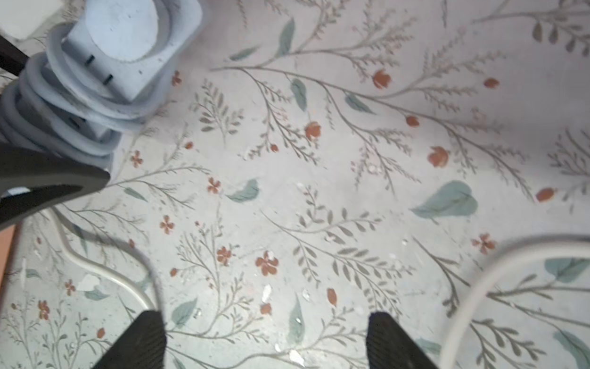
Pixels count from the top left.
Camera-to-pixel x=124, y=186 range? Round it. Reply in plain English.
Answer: 11 in from the camera.
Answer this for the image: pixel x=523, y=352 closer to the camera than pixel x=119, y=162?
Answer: yes
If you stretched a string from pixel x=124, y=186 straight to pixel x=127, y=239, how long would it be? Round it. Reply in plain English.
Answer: About 2 in, straight-line.
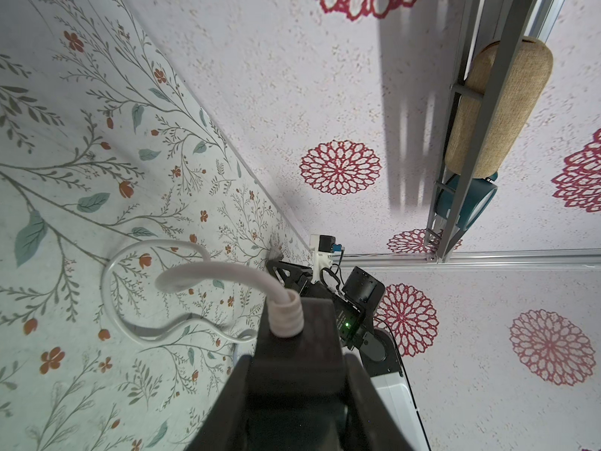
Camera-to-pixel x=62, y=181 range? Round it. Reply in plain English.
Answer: 8 in from the camera.
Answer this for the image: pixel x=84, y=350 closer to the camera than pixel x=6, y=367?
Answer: no
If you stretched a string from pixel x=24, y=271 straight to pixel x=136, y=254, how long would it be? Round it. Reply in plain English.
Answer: About 3 in, straight-line.
